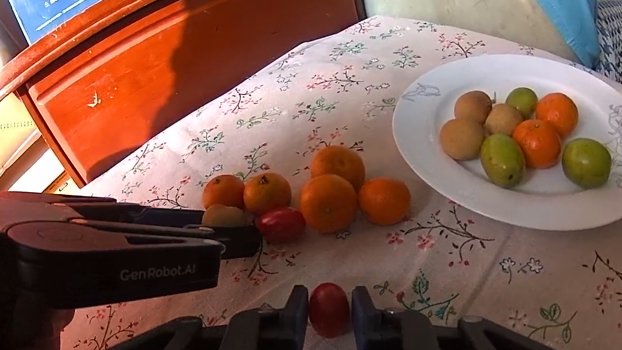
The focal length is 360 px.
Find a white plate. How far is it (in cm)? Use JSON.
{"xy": [546, 203], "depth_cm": 17.3}
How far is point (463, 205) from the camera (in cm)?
18.3
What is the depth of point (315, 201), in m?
0.197
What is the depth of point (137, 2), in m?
0.273
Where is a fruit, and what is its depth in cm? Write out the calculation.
Location: (327, 197)
Edges: (328, 174), (328, 233)
Size in pixels = 233 − 174 = 59 px
Physical size ≈ 3.3 cm
Distance = focal length × physical size / size in pixels = 360 × 3.3 / 59 = 20.1 cm
